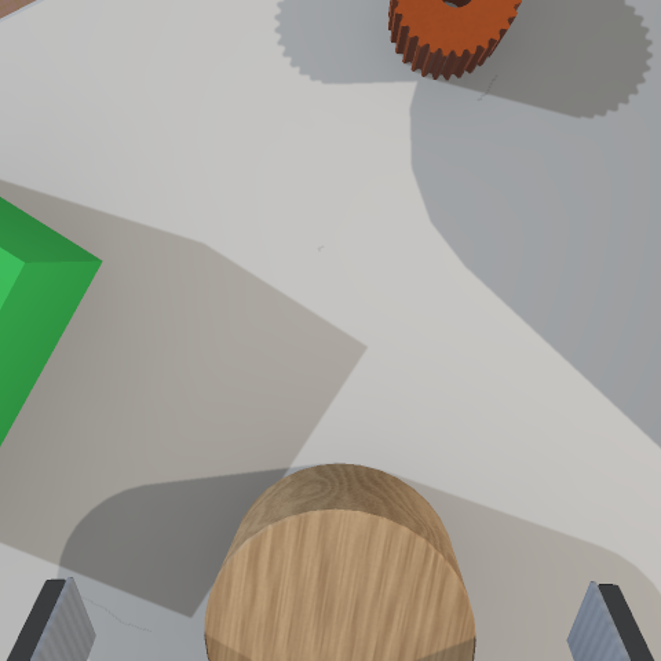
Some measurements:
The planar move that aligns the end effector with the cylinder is 0 centimetres to the right and 1 centimetre up.
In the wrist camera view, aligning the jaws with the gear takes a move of 2 centimetres to the right and 11 centimetres up.
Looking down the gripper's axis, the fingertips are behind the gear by 5 centimetres.
